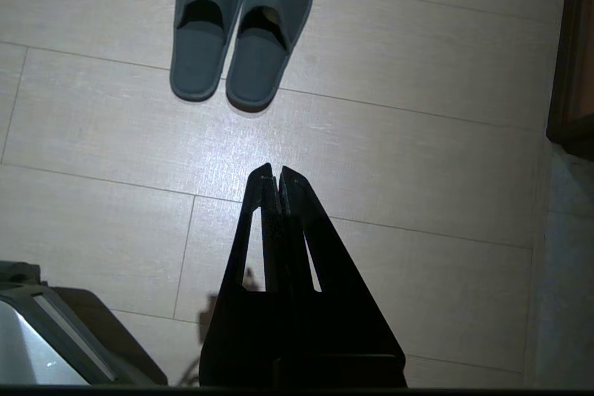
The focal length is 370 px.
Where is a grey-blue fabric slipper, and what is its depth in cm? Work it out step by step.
Location: (207, 0)
Edge pixels: (173, 38), (228, 42)
Span in pixels = √((228 − 173)² + (42 − 38)²) = 55 px
Real span ≈ 9.0 cm
Depth = focal length × real span / span in pixels = 370 × 9.0 / 55 = 60.5 cm
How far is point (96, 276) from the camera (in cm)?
57.9
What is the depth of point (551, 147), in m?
0.621
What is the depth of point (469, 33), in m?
0.630
